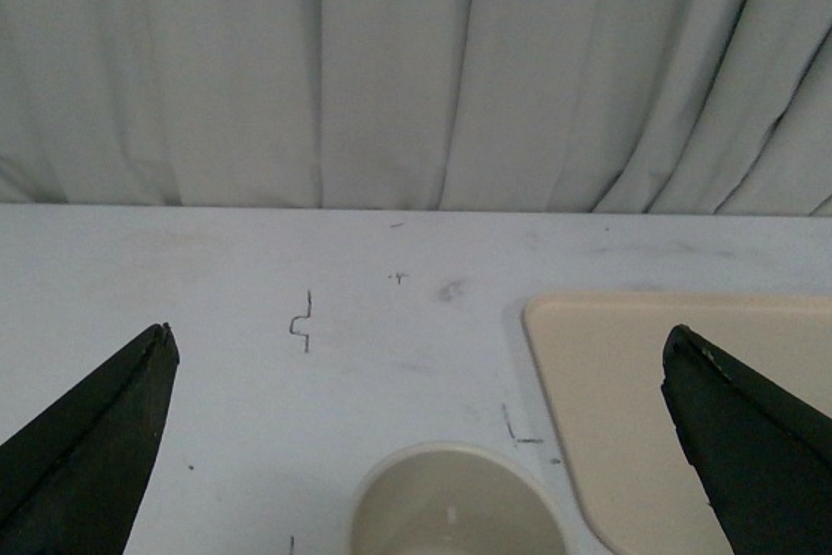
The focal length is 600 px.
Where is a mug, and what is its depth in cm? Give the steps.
Pixel: (460, 503)
Endpoints: (357, 501), (544, 501)
Size in the image = 544 - 357 = 187 px
Actual size ≈ 8.6 cm
Distance = focal length * actual size / size in the image = 600 * 8.6 / 187 = 27.6 cm
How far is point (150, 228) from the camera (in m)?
0.584
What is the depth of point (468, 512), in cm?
30.3
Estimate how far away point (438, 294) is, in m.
0.505
